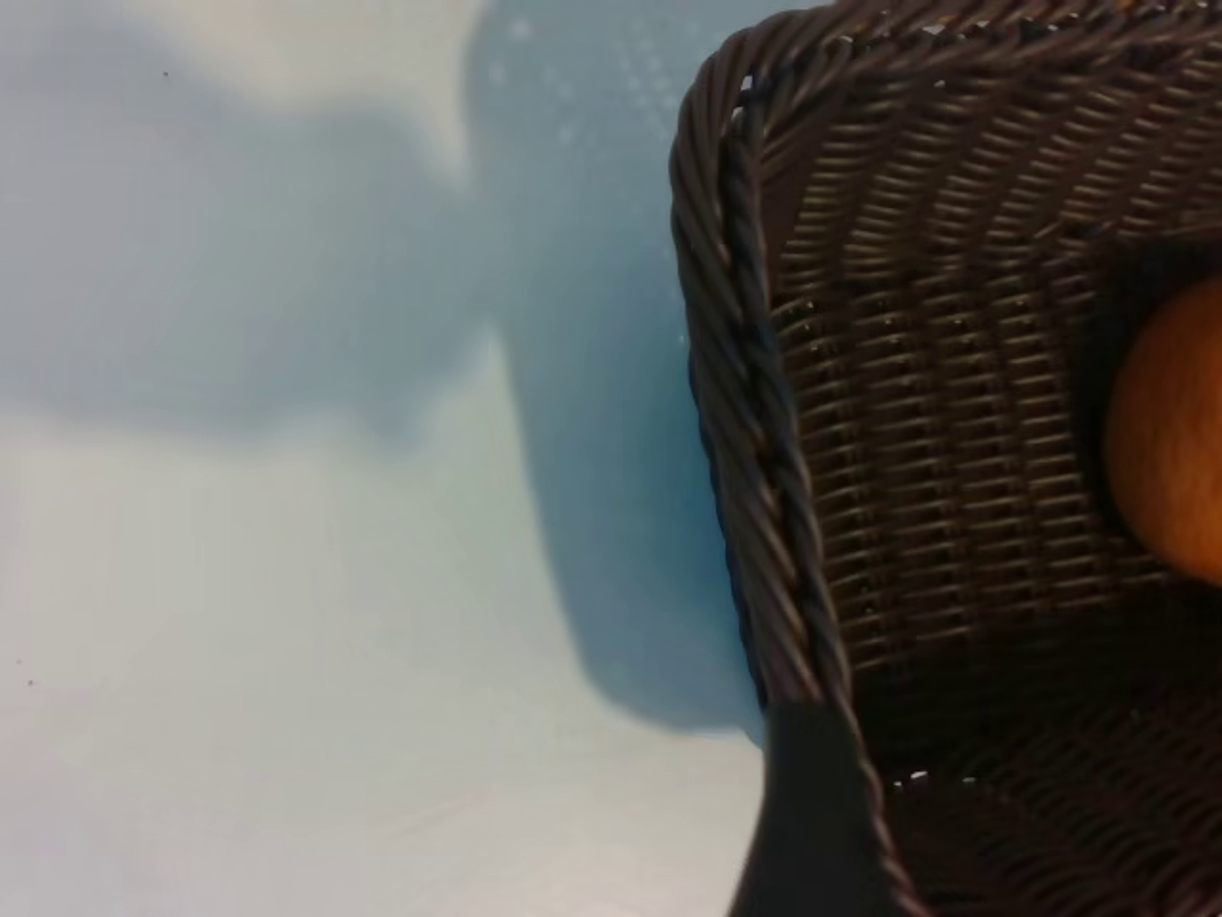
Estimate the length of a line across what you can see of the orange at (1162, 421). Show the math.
Real size ≈ 5.8 cm
Edges: (1162, 308), (1162, 558)
Size in pixels = 558 - 308 = 250 px
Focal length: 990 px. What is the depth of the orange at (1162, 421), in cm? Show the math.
Depth = focal length * real size / size in pixels = 990 * 5.8 / 250 = 23.0 cm
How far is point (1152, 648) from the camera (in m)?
0.23
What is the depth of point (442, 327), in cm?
21.4
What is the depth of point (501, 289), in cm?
21.8
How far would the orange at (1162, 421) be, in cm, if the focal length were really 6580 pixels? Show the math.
Depth = focal length * real size / size in pixels = 6580 * 5.8 / 250 = 152.7 cm
